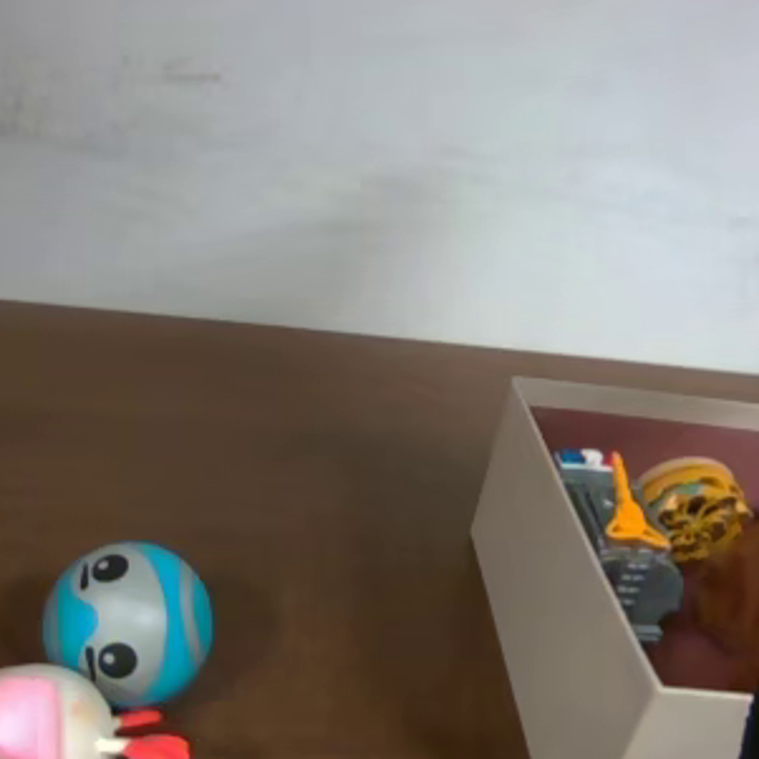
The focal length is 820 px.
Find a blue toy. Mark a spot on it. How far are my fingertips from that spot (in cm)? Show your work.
Where the fingertips would meet: pixel (355, 720), depth ≈ 9.5 cm
Blue toy: pixel (127, 629), depth ≈ 27.0 cm
Ahead = object depth - fingertip depth = 27.0 - 9.5 = 17.5 cm
Right of the fingertips ≈ -7.7 cm
Down from the fingertips ≈ 3.2 cm
Distance = √(ahead² + right² + down²) = √(17.5² + (-7.7)² + 3.2²) = 19.4 cm
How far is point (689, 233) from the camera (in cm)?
62.6
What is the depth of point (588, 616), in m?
0.269
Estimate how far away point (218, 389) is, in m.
0.524
